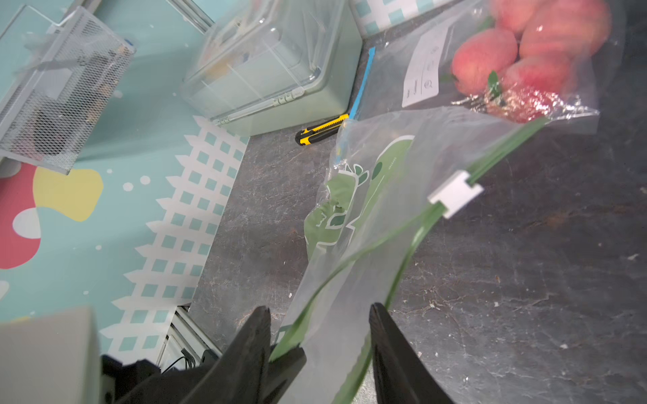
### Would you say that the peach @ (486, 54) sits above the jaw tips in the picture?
yes

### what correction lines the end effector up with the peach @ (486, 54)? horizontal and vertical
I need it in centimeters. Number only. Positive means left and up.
[-20.9, 11.0]

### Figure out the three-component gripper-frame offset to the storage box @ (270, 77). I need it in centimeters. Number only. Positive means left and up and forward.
[9.4, 8.2, 40.9]

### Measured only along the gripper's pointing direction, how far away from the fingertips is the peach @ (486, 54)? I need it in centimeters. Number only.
26.9

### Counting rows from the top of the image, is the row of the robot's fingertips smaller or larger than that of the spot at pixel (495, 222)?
larger

